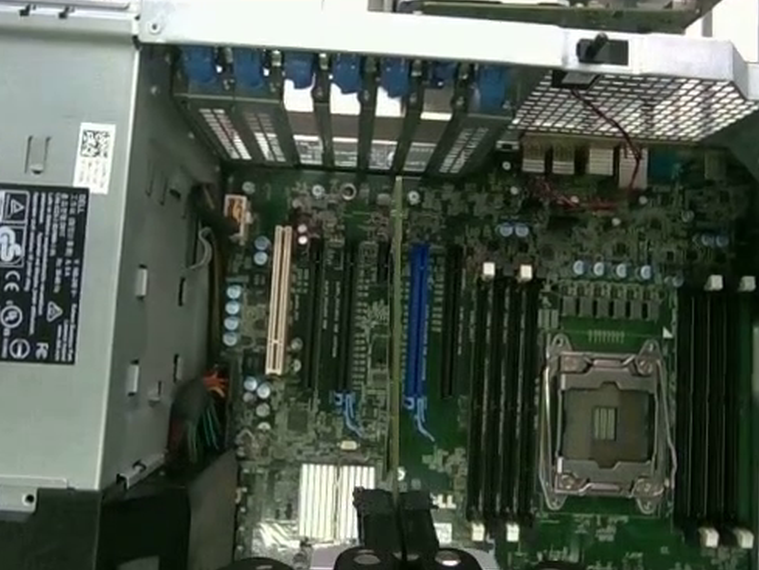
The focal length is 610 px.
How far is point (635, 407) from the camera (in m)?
0.36
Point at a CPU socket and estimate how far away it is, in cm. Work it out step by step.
Location: (604, 406)
Opposite edges: (604, 495), (611, 353)
Size in the image = √((611 - 604)² + (495 - 353)²) = 142 px
Actual size ≈ 8.3 cm
Distance from the camera = focal length × actual size / size in the image = 610 × 8.3 / 142 = 35.7 cm
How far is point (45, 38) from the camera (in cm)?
22.2
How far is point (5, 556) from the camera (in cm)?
20.7
